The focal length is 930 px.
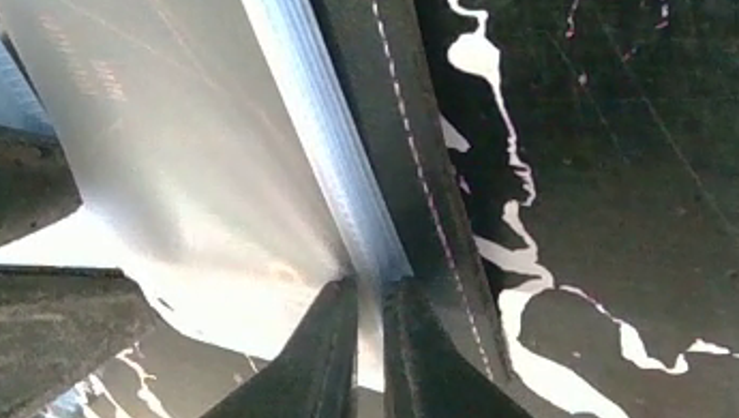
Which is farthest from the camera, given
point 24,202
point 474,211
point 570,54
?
point 24,202

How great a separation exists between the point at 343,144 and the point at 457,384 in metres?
0.040

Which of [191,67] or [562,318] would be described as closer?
[191,67]

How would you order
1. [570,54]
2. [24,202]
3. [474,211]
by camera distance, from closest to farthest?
[570,54] → [474,211] → [24,202]

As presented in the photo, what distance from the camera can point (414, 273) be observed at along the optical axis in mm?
144

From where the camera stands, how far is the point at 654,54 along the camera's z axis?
10.6cm

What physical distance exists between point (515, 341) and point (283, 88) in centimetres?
6.6

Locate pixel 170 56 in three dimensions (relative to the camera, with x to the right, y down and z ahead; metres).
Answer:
(-0.027, -0.021, 0.126)

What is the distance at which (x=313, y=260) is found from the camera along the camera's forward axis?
14.5 centimetres

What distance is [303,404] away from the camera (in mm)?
92

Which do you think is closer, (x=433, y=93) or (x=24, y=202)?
(x=433, y=93)

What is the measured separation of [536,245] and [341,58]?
0.043m

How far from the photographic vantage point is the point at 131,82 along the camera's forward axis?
134mm

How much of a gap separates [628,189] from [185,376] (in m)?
0.137

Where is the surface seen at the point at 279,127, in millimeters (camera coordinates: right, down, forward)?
(-12, -11, 124)

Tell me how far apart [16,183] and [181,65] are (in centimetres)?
5.2

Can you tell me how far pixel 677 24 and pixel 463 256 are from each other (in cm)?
5.1

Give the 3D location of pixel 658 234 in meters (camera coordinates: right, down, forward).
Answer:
(0.040, 0.003, 0.127)

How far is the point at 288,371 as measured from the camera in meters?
0.102

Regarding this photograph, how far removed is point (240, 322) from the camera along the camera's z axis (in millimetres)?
175

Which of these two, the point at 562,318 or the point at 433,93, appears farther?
the point at 562,318

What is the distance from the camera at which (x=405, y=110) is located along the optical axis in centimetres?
11.8

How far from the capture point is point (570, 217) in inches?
5.16
